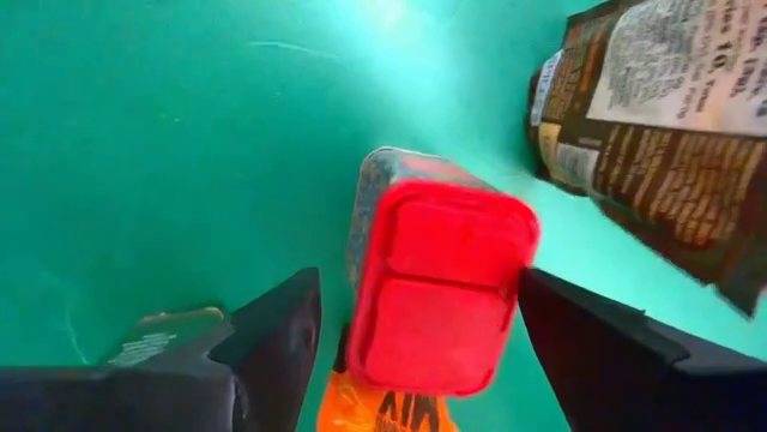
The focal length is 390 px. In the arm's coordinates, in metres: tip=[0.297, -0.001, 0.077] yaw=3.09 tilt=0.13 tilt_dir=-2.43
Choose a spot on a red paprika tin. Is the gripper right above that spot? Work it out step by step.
Red paprika tin: pixel (440, 288)
Going straight down, the gripper lands at: (426, 283)
Error right in the picture ≈ 0.002 m
Error up in the picture ≈ 0.002 m
Picture right, in the arm's axes = (cos(yaw), sin(yaw)) = (cos(3.09), sin(3.09)) = (-0.999, 0.052)
Picture up, in the arm's axes = (-sin(yaw), cos(yaw)) = (-0.052, -0.999)
Move = error right × picture right + error up × picture up = 0.002 × (-0.999, 0.052) + 0.002 × (-0.052, -0.999) = (-0.002, -0.002) m
Target = tip + move = (0.297, -0.001) + (-0.002, -0.002) = (0.295, -0.003) m
Length of the move = √((-0.002)² + (-0.002)²) = 0.003 m
Lined up (within 0.02 m)? 0.003 < 0.02, so yes
